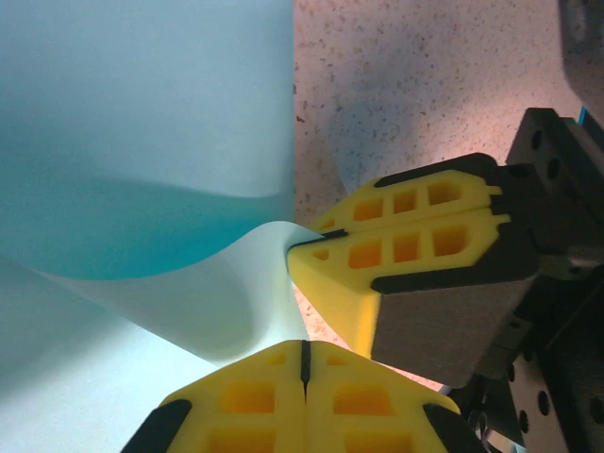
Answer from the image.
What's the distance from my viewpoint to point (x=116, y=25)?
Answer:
~8.3 cm
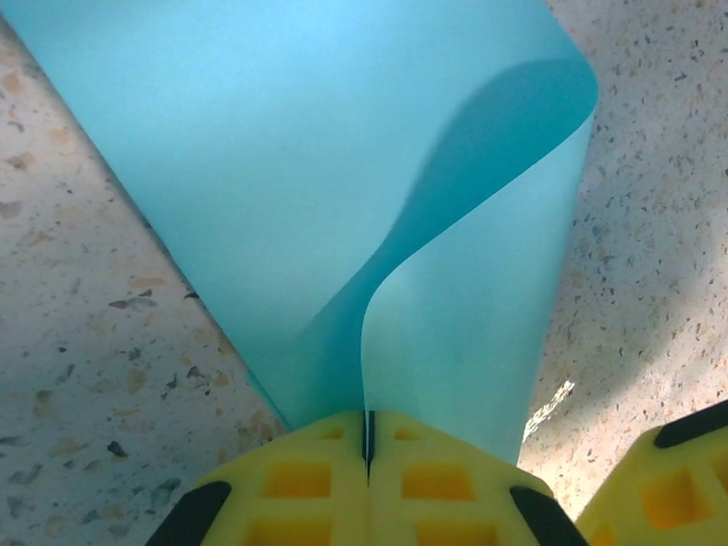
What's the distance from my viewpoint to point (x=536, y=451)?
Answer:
~11.9 cm
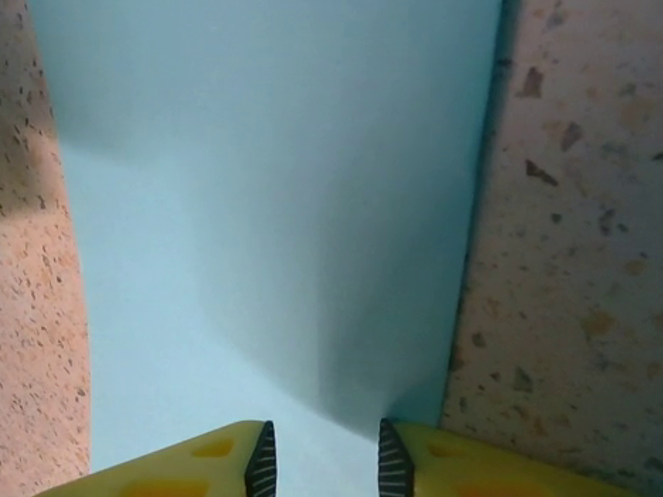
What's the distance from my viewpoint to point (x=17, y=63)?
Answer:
~12.0 cm
